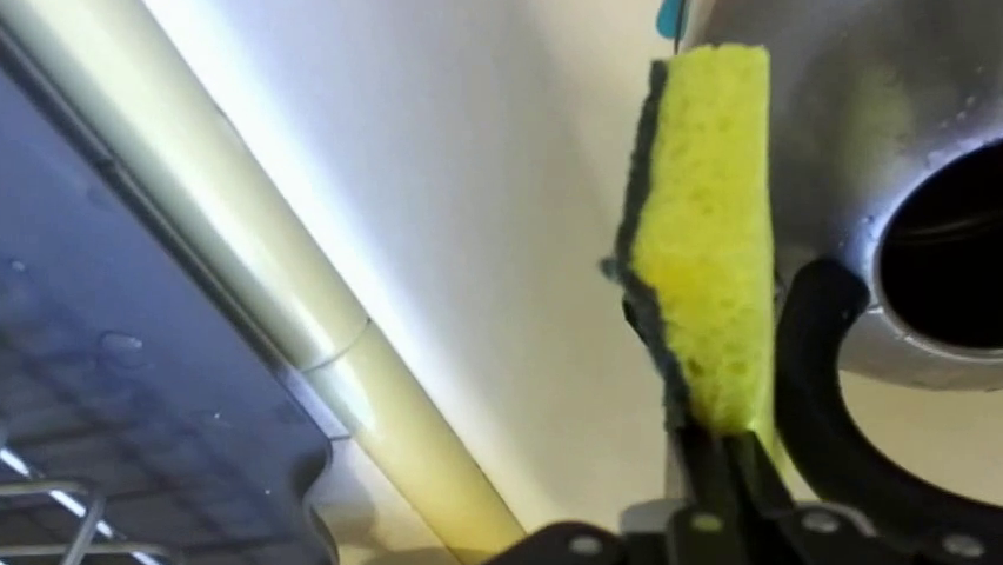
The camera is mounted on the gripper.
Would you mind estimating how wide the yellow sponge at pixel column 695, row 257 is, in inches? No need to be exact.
About 1 inch across.
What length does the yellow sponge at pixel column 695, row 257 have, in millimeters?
I'd put the yellow sponge at pixel column 695, row 257 at 67 millimeters.
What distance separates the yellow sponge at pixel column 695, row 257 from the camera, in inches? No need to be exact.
Roughly 5 inches from the viewpoint.
